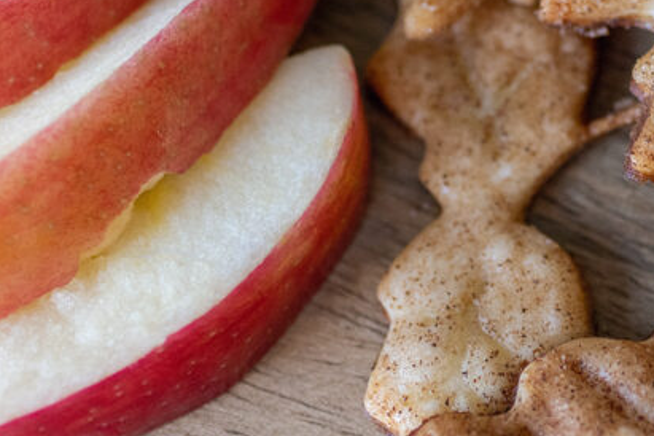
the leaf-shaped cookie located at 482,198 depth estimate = 296 mm
